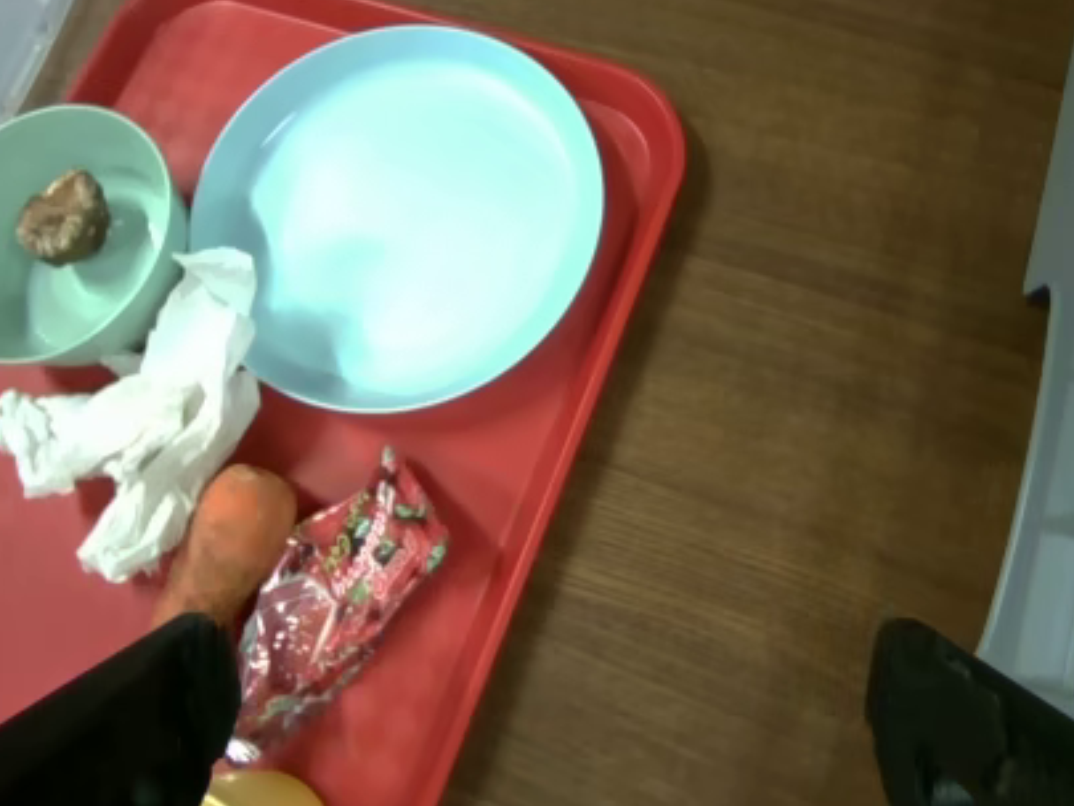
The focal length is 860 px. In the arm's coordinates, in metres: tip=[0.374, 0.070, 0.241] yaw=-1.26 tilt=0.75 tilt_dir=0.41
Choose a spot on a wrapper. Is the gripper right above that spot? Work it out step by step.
Wrapper: pixel (369, 544)
Where the gripper would land: (602, 633)
Offset right in the image ≈ -0.090 m
Offset up in the image ≈ 0.032 m
Image right, in the arm's axes = (cos(yaw), sin(yaw)) = (cos(-1.26), sin(-1.26)) = (0.306, -0.952)
Image up, in the arm's axes = (-sin(yaw), cos(yaw)) = (0.952, 0.306)
Move = offset right · image right + offset up · image up = -0.090 · (0.306, -0.952) + 0.032 · (0.952, 0.306) = (0.003, 0.095) m
Goal = tip + move = (0.374, 0.070) + (0.003, 0.095) = (0.377, 0.165) m
Length of the move = √(0.003² + 0.095²) = 0.095 m
Lined up (within 0.02 m)? 0.095 ≥ 0.02, so no
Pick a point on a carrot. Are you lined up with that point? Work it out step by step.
Carrot: pixel (245, 515)
Where the gripper would land: (602, 633)
Offset right in the image ≈ -0.133 m
Offset up in the image ≈ 0.041 m
Image right, in the arm's axes = (cos(yaw), sin(yaw)) = (cos(-1.26), sin(-1.26)) = (0.306, -0.952)
Image up, in the arm's axes = (-sin(yaw), cos(yaw)) = (0.952, 0.306)
Move = offset right · image right + offset up · image up = -0.133 · (0.306, -0.952) + 0.041 · (0.952, 0.306) = (-0.002, 0.139) m
Goal = tip + move = (0.374, 0.070) + (-0.002, 0.139) = (0.372, 0.209) m
Length of the move = √((-0.002)² + 0.139²) = 0.139 m
Lined up (within 0.02 m)? 0.139 ≥ 0.02, so no
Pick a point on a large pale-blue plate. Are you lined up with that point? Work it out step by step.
Large pale-blue plate: pixel (404, 189)
Where the gripper would land: (602, 633)
Offset right in the image ≈ -0.089 m
Offset up in the image ≈ 0.193 m
Image right, in the arm's axes = (cos(yaw), sin(yaw)) = (cos(-1.26), sin(-1.26)) = (0.306, -0.952)
Image up, in the arm's axes = (-sin(yaw), cos(yaw)) = (0.952, 0.306)
Move = offset right · image right + offset up · image up = -0.089 · (0.306, -0.952) + 0.193 · (0.952, 0.306) = (0.157, 0.144) m
Goal = tip + move = (0.374, 0.070) + (0.157, 0.144) = (0.531, 0.214) m
Length of the move = √(0.157² + 0.144²) = 0.213 m
Lined up (within 0.02 m)? 0.213 ≥ 0.02, so no
